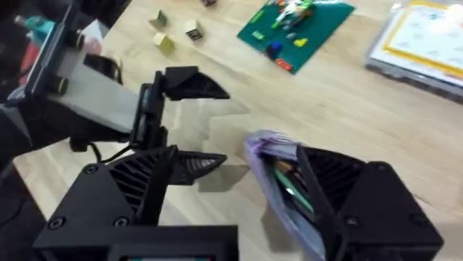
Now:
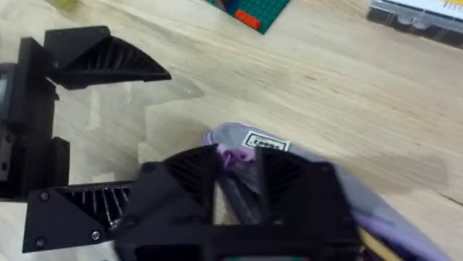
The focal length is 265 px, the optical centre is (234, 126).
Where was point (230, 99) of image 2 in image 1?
[267, 116]
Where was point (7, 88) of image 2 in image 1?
[148, 96]
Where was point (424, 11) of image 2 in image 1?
[398, 67]
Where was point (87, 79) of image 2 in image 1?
[183, 95]
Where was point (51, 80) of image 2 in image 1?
[164, 95]
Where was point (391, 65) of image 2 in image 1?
[378, 100]
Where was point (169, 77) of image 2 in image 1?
[229, 98]
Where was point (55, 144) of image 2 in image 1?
[163, 129]
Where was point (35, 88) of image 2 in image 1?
[159, 97]
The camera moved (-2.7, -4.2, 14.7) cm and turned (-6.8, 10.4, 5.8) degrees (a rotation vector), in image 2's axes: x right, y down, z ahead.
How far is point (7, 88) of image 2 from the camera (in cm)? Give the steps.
Same point in image 1: (148, 96)
Lens distortion: small
With the camera's turn undone = (148, 96) rotated by (6.8, -10.4, -5.8) degrees = (84, 72)
Shift in x = 84 - 7 = 77 px
Pixels from centre = 84 - 234 = -150 px
Depth = (focal length · move right - pixels from centre · move ahead) / shift = (265 · (-2.7) - (-150) · 14.7) / 77 = (-715.5 - (-2205)) / 77 = 1489.5 / 77 = 19.3 cm
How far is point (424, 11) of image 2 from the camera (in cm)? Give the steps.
Same point in image 1: (398, 67)
Lens distortion: small
With the camera's turn undone = (398, 67) rotated by (6.8, -10.4, -5.8) degrees = (334, 26)
Shift in x = 334 - 424 = -90 px
Pixels from centre = 334 - 234 = 100 px
Depth = (focal length · move right - pixels from centre · move ahead) / shift = (265 · (-2.7) - 100 · 14.7) / (-90) = (-715.5 - 1470) / (-90) = -2185.5 / (-90) = 24.3 cm
